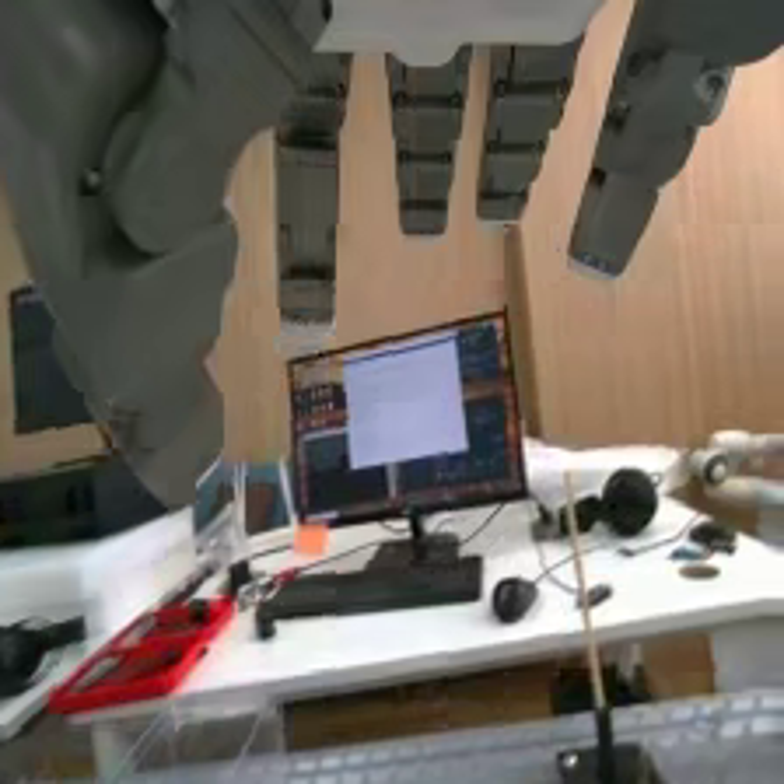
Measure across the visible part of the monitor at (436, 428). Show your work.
Actual span ≈ 52.3 cm
Opposite edges: (294, 452), (515, 415)
Apparent span = √((515 - 294)² + (452 - 415)²) = 224 px
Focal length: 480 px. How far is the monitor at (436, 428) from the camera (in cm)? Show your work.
Distance = focal length · actual span / apparent span = 480 · 52.3 / 224 = 112.1 cm
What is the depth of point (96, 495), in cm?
110.0
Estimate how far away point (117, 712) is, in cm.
73.9
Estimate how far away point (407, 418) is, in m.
1.106
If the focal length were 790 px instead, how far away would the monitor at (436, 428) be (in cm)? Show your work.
Distance = focal length · actual span / apparent span = 790 · 52.3 / 224 = 184.5 cm
